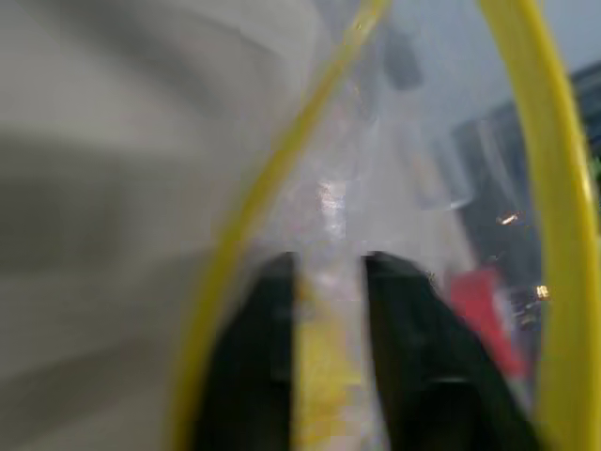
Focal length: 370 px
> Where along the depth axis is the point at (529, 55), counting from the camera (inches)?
Approx. 3.2 in
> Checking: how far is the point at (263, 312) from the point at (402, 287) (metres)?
Approx. 0.029 m
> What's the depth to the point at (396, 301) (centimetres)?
Approx. 7.2 cm
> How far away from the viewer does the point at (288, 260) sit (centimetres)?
Approx. 8.5 cm
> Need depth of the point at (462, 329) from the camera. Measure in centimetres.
Approx. 6.8 cm
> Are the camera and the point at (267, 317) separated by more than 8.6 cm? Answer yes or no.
No
